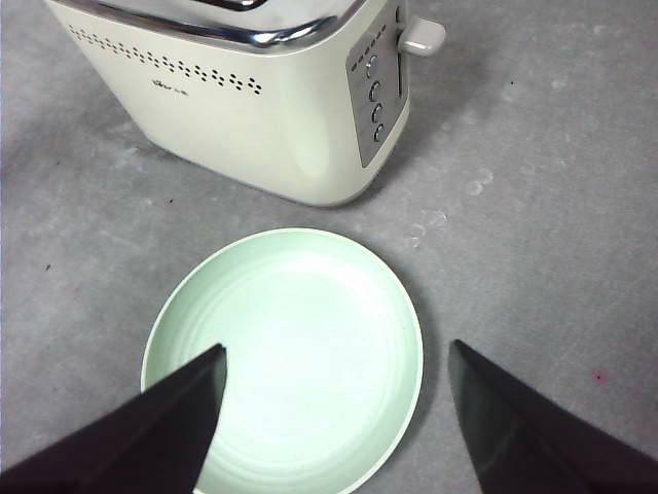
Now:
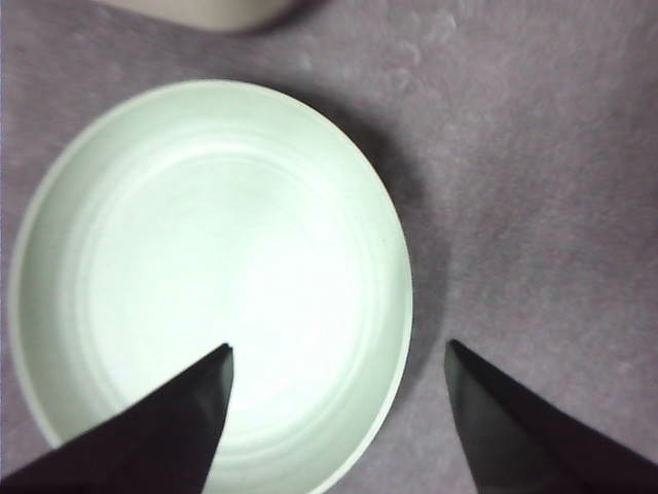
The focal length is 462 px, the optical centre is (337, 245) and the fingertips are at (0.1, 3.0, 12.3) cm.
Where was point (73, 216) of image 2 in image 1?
[195, 302]
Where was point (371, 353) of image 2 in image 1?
[392, 400]
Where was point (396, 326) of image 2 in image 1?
[411, 379]
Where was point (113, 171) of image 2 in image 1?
[229, 276]
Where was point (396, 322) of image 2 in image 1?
[411, 378]
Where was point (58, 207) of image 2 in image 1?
[186, 295]
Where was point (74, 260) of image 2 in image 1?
[189, 330]
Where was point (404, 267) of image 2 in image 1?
[418, 343]
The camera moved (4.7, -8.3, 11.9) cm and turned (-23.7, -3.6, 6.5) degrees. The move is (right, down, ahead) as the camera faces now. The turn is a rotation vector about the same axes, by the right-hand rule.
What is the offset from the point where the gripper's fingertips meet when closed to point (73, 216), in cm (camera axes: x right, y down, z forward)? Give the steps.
Same point in image 1: (195, 302)
Lens distortion: small
Without the rotation = (195, 302) rotated by (23.7, 3.6, -6.5) degrees = (219, 122)
Disparity in x = 219 - 73 = 146 px
Pixels from centre = 219 - 337 = -118 px
Depth = (focal length · move right - pixels from centre · move ahead) / disparity = (462 · 4.7 - (-118) · 11.9) / 146 = (2171.4 - (-1404.2)) / 146 = 3575.6 / 146 = 24.5 cm
Right of the camera = (x - centre x) · depth / focal length = (73 - 337) · 24.5 / 462 = -14.0 cm
Down from the camera = (y - centre y) · depth / focal length = (216 - 245) · 24.5 / 462 = -1.5 cm
Offset = (right, down, depth) - fingertips = (-14.0, -1.5, 24.5) - (0.1, 3.0, 12.3) = (-14.1, -4.5, 12.2) cm
Would the fingertips close on that exact spot? no
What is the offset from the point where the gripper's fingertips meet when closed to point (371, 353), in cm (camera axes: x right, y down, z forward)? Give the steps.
Same point in image 1: (392, 400)
Lens distortion: small
Without the rotation = (392, 400) rotated by (23.7, 3.6, -6.5) degrees = (425, 196)
Disparity in y = 196 - 353 = -157 px
Pixels from centre = 196 - 245 = -49 px
Depth = (focal length · move down - pixels from centre · move ahead) / disparity = (462 · (-8.3) - (-49) · 11.9) / (-157) = (-3834.6 - (-583.1)) / (-157) = -3251.5 / (-157) = 20.7 cm
Right of the camera = (x - centre x) · depth / focal length = (371 - 337) · 20.7 / 462 = 1.5 cm
Down from the camera = (y - centre y) · depth / focal length = (353 - 245) · 20.7 / 462 = 4.8 cm
Offset = (right, down, depth) - fingertips = (1.5, 4.8, 20.7) - (0.1, 3.0, 12.3) = (1.4, 1.8, 8.4) cm
Would the fingertips close on that exact spot? no
